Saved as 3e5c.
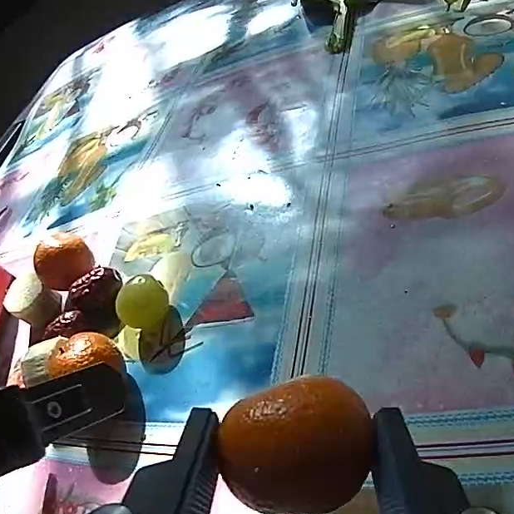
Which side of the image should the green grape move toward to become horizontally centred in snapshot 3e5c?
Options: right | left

right

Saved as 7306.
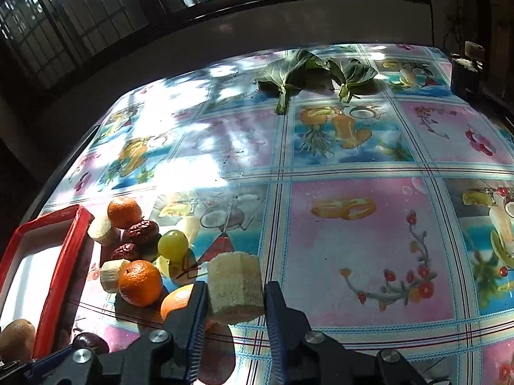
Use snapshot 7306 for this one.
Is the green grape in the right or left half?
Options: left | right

left

